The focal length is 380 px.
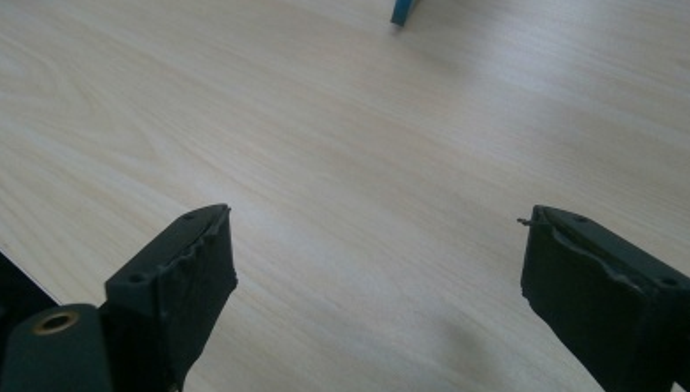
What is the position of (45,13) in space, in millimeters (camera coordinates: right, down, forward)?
(-191, -117, 241)

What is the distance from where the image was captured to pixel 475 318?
0.452 ft

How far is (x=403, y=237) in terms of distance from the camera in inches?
6.09

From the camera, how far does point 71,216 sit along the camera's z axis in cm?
16.1

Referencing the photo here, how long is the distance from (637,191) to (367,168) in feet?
0.39

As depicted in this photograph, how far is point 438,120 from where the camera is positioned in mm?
188

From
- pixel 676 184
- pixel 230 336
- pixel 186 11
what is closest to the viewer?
pixel 230 336

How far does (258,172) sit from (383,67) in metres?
0.09

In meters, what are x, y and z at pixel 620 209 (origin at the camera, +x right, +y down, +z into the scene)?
(0.117, 0.006, 0.162)

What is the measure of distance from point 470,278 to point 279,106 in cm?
12.0

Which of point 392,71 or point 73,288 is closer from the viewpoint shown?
point 73,288

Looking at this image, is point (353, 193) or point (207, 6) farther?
point (207, 6)

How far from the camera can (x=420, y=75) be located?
0.676 ft

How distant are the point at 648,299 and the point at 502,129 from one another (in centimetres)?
13.5

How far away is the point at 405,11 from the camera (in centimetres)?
21.4

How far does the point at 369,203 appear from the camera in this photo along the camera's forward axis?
163 millimetres

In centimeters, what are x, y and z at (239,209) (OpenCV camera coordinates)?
(-4.4, 0.6, 16.0)

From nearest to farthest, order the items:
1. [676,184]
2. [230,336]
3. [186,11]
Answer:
[230,336], [676,184], [186,11]

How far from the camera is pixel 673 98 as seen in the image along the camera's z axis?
198mm

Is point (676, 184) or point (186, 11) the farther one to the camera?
point (186, 11)

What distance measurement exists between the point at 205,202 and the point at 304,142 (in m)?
0.05

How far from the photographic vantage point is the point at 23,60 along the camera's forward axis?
216mm

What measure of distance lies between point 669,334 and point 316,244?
0.11m
